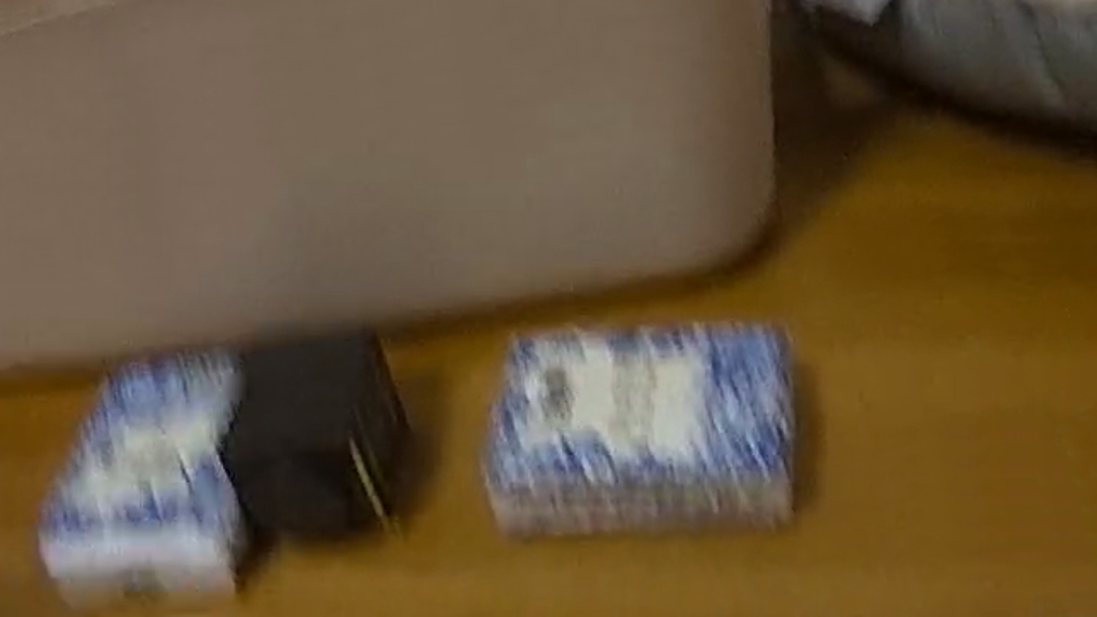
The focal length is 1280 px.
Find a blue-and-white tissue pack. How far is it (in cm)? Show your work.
Location: (663, 426)
Opposite edges: (489, 434), (794, 422)
Span in the image = sqrt((794 - 489)**2 + (434 - 422)**2) = 305 px
Real span ~ 6.5 cm
Distance = focal length * real span / span in the image = 1280 * 6.5 / 305 = 27.3 cm
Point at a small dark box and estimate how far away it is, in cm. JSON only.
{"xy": [314, 442], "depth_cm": 26.7}
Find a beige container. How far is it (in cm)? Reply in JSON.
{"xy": [67, 120], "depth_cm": 28.0}
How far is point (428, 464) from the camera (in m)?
0.303
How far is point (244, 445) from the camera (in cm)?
26.9
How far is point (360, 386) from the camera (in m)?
0.280
